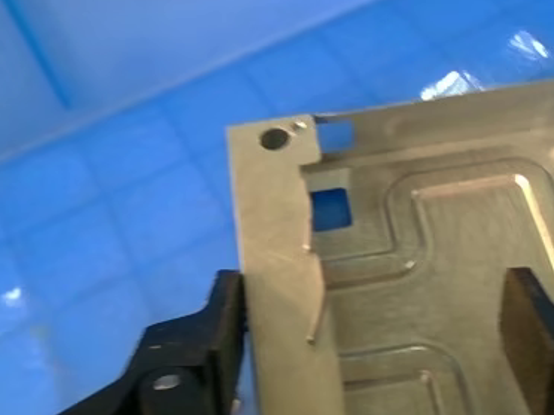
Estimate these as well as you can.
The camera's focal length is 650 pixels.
### What depth would a depth sensor at the camera report for point (521, 167)?
22.1 centimetres

### How much more depth does point (377, 33) have than point (489, 204)?
6.8 centimetres

### Estimate the camera's range to point (282, 33).
28.5 centimetres

